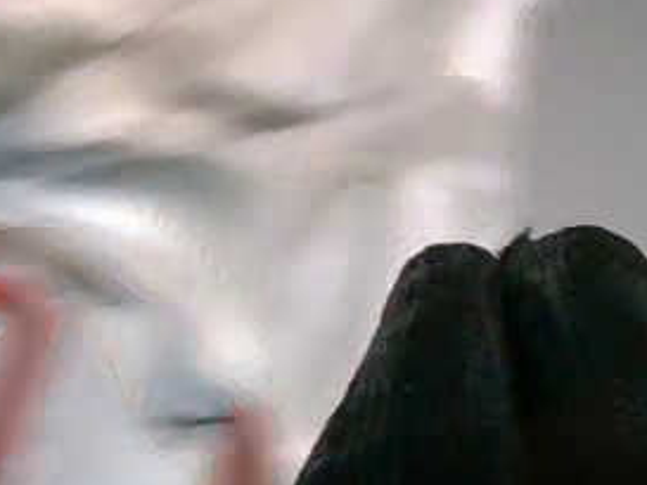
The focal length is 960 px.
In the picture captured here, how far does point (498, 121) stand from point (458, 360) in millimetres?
311

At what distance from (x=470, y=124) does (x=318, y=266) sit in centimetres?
12.1

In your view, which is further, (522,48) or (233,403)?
(522,48)

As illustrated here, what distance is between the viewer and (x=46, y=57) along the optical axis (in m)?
0.274

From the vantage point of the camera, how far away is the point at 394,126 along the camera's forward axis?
322 millimetres

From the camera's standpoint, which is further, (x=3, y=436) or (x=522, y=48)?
(x=522, y=48)

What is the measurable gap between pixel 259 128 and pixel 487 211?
87 millimetres

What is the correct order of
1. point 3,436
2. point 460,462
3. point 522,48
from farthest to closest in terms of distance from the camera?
point 522,48
point 3,436
point 460,462

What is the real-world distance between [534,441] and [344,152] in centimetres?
23.6

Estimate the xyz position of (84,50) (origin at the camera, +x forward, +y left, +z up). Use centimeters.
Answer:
(28.1, 6.9, 5.6)

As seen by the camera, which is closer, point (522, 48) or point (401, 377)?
point (401, 377)

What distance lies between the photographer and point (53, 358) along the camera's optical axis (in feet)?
0.729

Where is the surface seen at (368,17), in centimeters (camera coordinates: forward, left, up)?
(34.2, -1.7, 8.2)

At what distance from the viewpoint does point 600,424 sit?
0.066 metres

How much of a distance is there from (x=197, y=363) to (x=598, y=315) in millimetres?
165

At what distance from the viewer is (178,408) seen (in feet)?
0.731

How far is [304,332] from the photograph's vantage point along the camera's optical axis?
9.85 inches

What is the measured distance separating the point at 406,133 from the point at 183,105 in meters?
0.078

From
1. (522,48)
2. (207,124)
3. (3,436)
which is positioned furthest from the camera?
(522,48)

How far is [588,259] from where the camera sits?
3.30 inches

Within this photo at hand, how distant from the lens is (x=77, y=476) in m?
0.208

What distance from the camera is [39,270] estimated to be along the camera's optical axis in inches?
9.22

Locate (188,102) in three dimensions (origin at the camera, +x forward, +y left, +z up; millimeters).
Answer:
(288, 40, 42)
